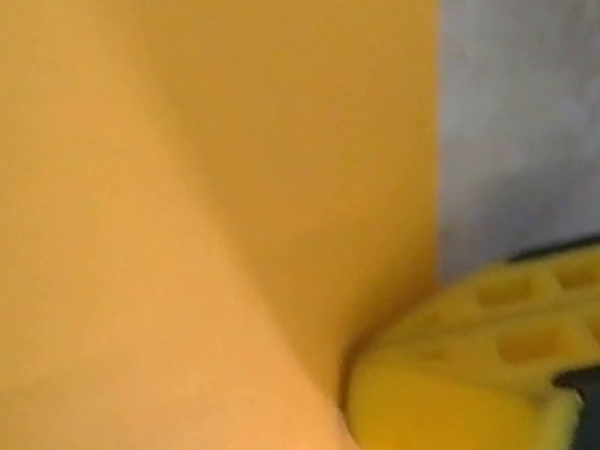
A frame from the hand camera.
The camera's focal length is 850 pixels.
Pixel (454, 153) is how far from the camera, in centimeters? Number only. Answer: 14.9
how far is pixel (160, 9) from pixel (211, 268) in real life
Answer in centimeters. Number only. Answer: 3.3
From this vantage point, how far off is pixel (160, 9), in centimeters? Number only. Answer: 9.9
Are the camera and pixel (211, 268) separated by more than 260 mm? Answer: no
